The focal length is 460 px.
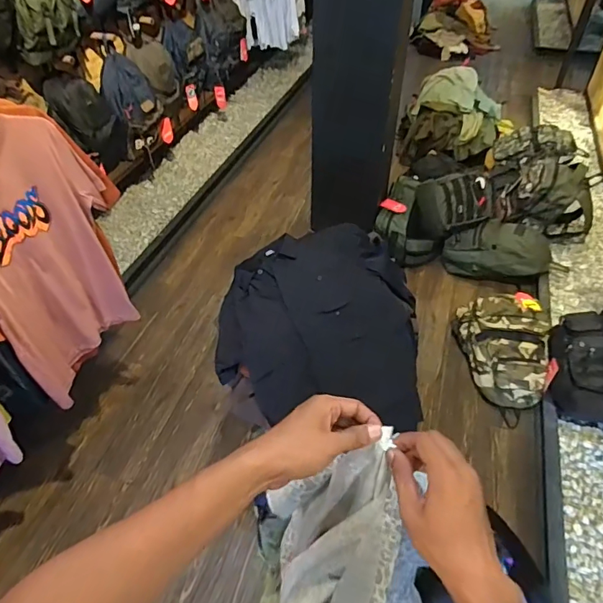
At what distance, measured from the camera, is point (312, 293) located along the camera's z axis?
1224 mm

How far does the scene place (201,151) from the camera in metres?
2.79

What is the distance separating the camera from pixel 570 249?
7.444 feet

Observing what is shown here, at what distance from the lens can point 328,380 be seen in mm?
1215

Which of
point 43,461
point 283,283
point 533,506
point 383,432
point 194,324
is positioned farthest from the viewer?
point 194,324

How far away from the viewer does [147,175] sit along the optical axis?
252.9 centimetres

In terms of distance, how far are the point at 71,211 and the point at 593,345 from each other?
5.418ft

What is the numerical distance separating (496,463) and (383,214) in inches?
46.17

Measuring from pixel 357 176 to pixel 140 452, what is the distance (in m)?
1.42

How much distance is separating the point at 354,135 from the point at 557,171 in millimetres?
955

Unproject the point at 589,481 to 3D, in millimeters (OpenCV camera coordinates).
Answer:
(925, 578, 1474)

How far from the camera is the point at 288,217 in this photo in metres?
2.48

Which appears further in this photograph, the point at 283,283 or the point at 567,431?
the point at 567,431

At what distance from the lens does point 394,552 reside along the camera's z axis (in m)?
0.53

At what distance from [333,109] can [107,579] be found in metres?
1.92

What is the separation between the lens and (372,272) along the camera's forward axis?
1.28 meters

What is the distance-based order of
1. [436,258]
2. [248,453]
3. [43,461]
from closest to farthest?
[248,453] < [43,461] < [436,258]

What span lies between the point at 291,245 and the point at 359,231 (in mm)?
212

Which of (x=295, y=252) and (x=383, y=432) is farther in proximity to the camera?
(x=295, y=252)

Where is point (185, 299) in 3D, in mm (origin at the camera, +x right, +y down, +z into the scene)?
(-531, -7, 2105)

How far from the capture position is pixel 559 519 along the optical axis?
138.1 cm

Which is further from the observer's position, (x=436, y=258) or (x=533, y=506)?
(x=436, y=258)

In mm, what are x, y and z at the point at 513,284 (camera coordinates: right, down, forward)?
(994, -80, 2151)
